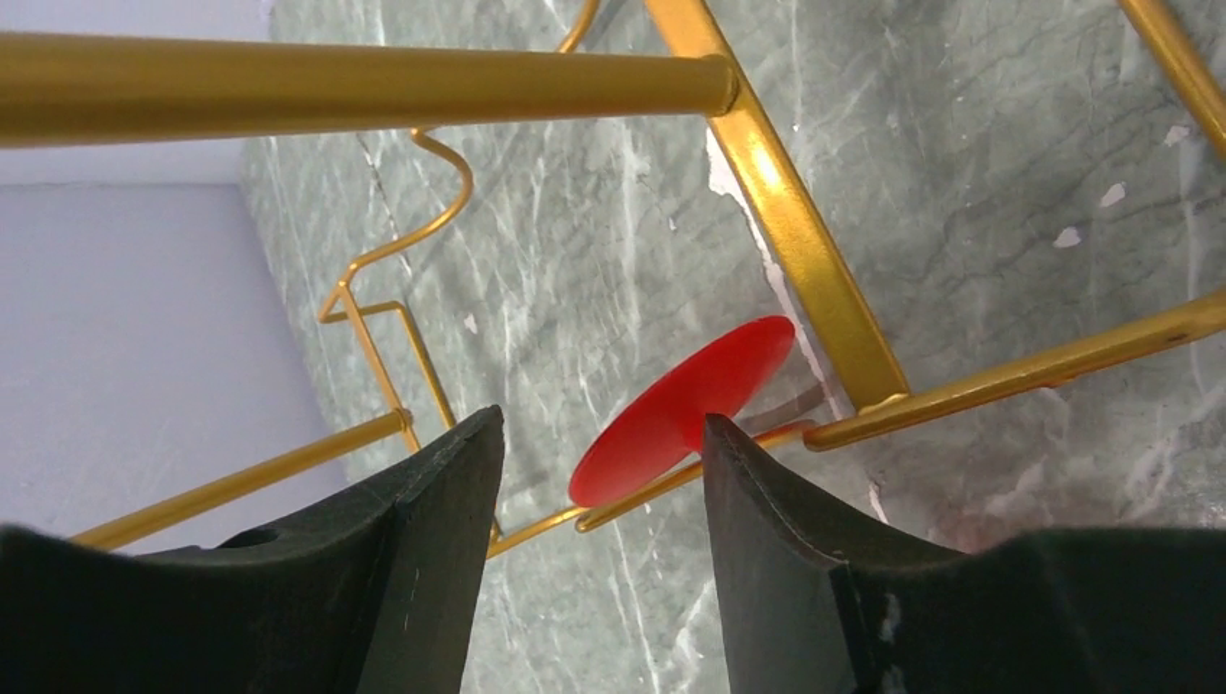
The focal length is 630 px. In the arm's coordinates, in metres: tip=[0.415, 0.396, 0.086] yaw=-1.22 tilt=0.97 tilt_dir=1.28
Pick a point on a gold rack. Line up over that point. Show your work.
Gold rack: at (91, 90)
Where the gripper would land: (600, 422)
Offset right in the image ≈ 0.023 m (as if seen from straight overhead; perspective puts the point's pixel left of the landing spot)
Offset up in the image ≈ 0.071 m
Image right, in the arm's axes = (cos(yaw), sin(yaw)) = (cos(-1.22), sin(-1.22)) = (0.344, -0.939)
Image up, in the arm's axes = (-sin(yaw), cos(yaw)) = (0.939, 0.344)
Move = offset right × image right + offset up × image up = 0.023 × (0.344, -0.939) + 0.071 × (0.939, 0.344) = (0.075, 0.003) m
New position = tip + move = (0.415, 0.396) + (0.075, 0.003) = (0.490, 0.399) m
Length of the move = √(0.075² + 0.003²) = 0.075 m
Already lined up (within 0.02 m)? 0.075 ≥ 0.02, so no
